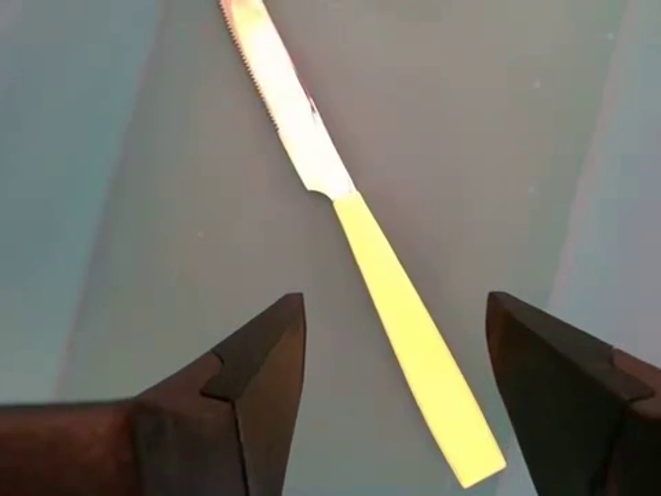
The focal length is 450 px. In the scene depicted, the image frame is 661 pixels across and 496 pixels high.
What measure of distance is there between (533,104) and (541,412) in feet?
0.437

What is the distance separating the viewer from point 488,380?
17.0cm

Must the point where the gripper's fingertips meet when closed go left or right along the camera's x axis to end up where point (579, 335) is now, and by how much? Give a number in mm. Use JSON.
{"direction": "right", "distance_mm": 30}

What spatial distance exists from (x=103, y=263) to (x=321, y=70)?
106mm

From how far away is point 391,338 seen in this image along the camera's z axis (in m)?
0.167

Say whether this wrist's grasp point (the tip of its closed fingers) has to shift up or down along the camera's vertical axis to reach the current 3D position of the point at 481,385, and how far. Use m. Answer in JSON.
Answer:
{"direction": "down", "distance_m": 0.035}

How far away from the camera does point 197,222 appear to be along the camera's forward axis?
0.166 m

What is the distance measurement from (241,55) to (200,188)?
0.051 m

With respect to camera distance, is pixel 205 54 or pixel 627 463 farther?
pixel 205 54

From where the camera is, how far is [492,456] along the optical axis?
16.5 cm

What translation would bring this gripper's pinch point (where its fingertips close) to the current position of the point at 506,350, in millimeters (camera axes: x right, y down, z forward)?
(21, 4, -16)

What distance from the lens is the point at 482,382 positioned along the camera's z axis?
0.559ft

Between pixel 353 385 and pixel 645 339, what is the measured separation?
0.387 feet

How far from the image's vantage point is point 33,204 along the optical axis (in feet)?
0.535

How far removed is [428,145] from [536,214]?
0.050 metres

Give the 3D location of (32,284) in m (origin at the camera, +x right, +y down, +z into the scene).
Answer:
(-0.106, 0.013, 0.164)

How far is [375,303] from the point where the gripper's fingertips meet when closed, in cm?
5.8

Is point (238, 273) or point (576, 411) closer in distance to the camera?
point (576, 411)

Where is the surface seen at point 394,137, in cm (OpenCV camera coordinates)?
(2.4, -4.2, 16.9)

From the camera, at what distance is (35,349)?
0.538ft

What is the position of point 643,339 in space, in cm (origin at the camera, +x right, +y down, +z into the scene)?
(12.5, 3.7, 17.3)

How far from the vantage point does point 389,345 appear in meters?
0.169

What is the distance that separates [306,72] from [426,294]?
0.094 m

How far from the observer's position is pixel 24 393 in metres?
0.164
